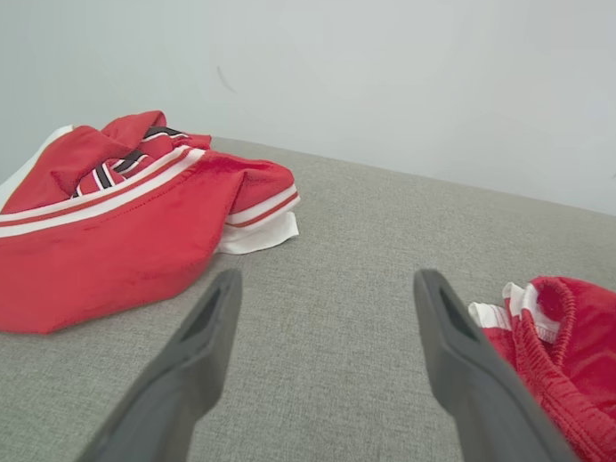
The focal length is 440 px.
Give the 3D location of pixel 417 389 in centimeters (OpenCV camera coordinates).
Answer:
(5.5, 8.1, 21.9)

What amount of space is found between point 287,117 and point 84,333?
1.466ft

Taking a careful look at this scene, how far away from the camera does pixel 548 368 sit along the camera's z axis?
19.9 cm

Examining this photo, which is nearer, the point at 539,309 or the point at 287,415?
the point at 287,415

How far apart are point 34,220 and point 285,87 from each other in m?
0.412

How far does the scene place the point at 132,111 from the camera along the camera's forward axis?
65.4 centimetres

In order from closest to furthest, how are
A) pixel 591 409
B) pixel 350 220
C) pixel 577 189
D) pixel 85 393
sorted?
1. pixel 591 409
2. pixel 85 393
3. pixel 350 220
4. pixel 577 189

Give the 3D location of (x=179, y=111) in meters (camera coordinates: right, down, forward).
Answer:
(-0.189, -0.175, 0.641)

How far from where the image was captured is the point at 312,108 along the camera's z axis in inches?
23.62

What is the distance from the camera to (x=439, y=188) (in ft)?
1.405

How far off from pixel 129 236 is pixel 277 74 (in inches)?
15.98

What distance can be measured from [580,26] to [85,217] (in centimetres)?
55.4

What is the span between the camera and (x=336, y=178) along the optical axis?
410 mm

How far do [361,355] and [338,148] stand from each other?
0.431m

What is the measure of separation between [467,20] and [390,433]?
488mm

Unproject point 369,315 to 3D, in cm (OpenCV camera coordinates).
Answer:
(3.6, 5.0, 25.5)

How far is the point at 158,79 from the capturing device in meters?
0.621

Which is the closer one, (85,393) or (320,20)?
(85,393)

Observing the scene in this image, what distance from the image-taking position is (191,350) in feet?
0.257

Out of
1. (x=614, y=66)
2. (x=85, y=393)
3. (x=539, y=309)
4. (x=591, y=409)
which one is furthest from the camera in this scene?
(x=614, y=66)

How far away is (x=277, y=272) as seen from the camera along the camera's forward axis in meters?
0.279

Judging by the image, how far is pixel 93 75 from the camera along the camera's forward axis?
0.636 metres

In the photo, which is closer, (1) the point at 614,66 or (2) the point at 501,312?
(2) the point at 501,312
